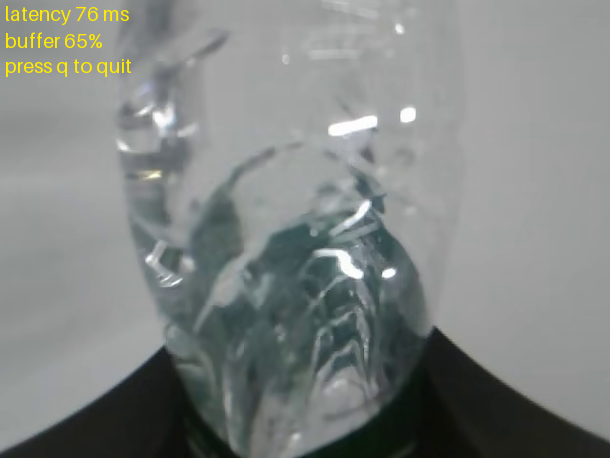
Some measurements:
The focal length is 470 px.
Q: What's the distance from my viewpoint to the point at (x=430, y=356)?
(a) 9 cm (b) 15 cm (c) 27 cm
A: a
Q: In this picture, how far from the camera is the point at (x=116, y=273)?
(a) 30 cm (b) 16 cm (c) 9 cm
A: a
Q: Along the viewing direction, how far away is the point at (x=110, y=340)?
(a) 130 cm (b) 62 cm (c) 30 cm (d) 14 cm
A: c
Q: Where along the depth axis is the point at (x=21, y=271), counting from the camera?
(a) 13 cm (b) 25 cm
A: b
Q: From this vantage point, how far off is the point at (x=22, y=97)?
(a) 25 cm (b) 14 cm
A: a
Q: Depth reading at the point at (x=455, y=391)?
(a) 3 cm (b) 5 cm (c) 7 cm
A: c
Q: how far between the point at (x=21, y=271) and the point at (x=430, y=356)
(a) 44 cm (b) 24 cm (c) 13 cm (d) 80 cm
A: b
